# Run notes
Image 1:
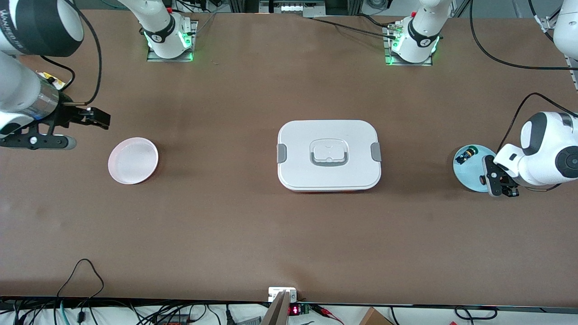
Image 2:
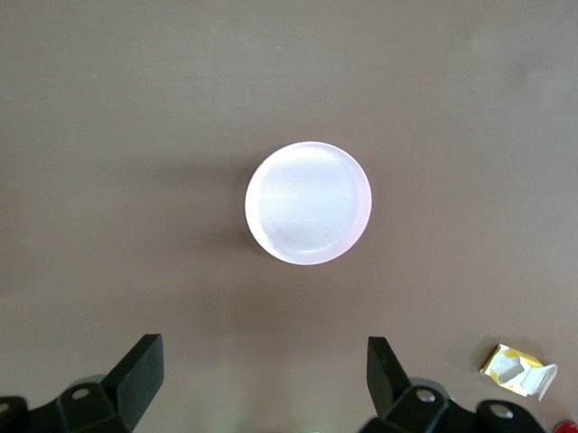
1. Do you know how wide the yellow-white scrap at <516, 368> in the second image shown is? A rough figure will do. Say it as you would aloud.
eight centimetres
